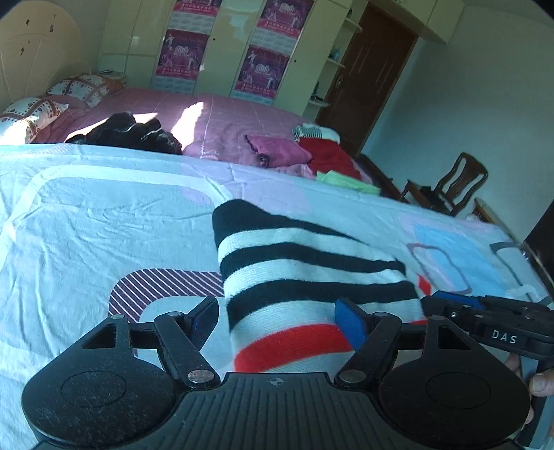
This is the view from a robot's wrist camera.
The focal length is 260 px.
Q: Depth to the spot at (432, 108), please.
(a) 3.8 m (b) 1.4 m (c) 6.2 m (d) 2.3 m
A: (d) 2.3 m
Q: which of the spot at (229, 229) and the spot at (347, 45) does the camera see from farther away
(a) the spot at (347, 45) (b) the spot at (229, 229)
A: (a) the spot at (347, 45)
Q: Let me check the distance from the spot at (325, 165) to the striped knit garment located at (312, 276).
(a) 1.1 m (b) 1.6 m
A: (a) 1.1 m
